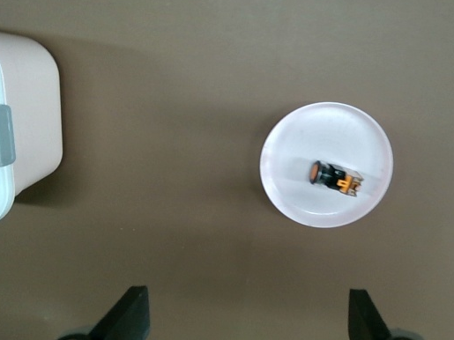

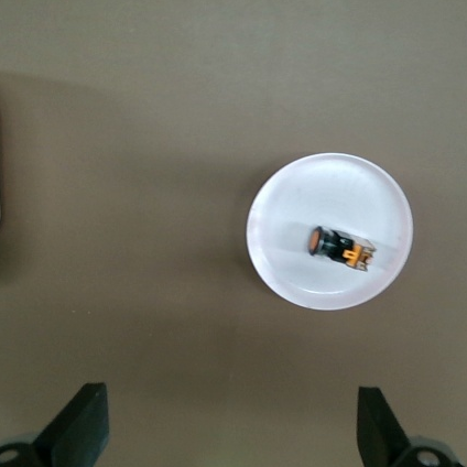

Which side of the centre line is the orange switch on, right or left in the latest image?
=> Right.
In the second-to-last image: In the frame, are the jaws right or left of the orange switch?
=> Left.
